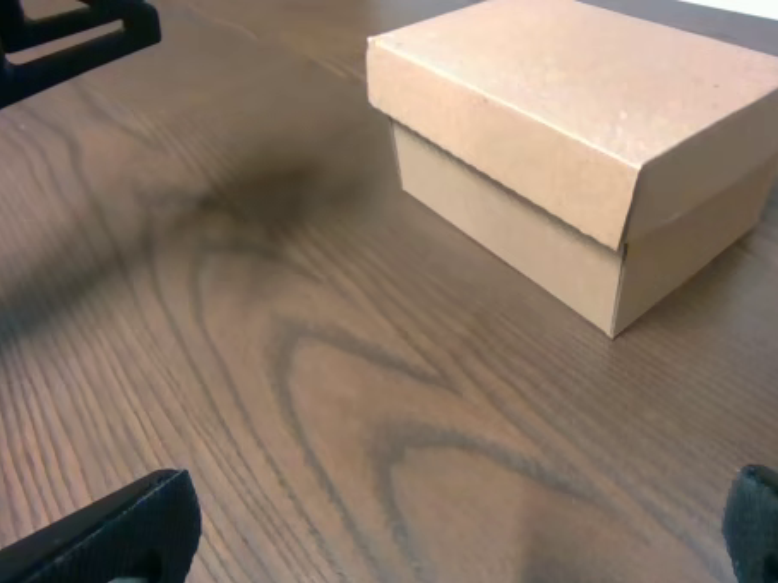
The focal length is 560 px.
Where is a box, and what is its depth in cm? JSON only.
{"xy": [593, 126], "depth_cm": 23.3}
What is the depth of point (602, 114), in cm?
23.9
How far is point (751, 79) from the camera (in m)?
0.254
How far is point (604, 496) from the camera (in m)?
0.230
